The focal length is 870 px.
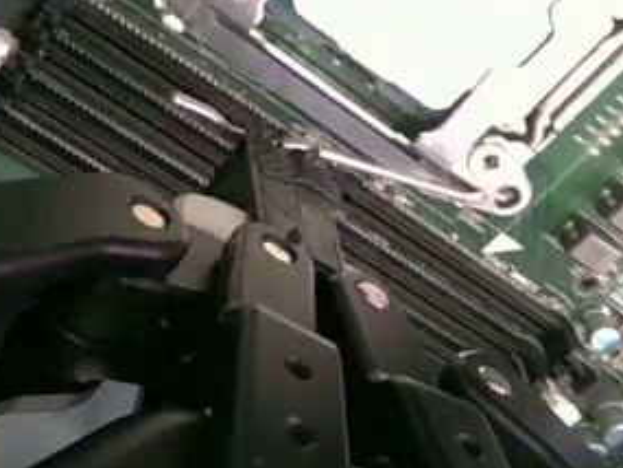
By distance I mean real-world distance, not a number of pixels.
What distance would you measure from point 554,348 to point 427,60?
80 millimetres

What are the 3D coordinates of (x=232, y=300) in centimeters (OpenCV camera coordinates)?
(-1.0, 0.8, 10.3)

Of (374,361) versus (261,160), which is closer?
(374,361)

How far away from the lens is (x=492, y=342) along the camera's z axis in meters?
0.208

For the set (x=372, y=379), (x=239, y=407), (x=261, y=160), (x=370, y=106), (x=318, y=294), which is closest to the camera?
(x=239, y=407)

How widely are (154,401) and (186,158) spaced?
81mm

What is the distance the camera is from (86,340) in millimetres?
104

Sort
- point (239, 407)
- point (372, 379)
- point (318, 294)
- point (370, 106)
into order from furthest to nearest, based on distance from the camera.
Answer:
point (370, 106), point (318, 294), point (372, 379), point (239, 407)

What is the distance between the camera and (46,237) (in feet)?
0.308

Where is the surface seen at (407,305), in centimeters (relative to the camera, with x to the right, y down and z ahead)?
(2.2, 1.6, 20.3)

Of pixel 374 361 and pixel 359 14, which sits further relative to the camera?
pixel 359 14

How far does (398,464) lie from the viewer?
0.314 feet

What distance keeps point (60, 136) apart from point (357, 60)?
0.202 ft

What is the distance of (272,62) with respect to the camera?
16.8 cm

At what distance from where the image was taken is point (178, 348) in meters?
0.111

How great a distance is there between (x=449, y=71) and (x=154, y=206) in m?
0.075

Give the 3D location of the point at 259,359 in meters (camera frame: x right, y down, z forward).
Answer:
(-0.006, 0.013, 0.090)

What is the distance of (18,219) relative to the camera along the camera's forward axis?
0.094 meters

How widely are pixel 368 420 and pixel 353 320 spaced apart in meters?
0.017

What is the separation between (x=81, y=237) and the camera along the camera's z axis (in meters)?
0.097

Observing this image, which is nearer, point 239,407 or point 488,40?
point 239,407

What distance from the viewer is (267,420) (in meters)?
0.082

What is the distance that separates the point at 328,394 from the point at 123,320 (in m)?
0.029
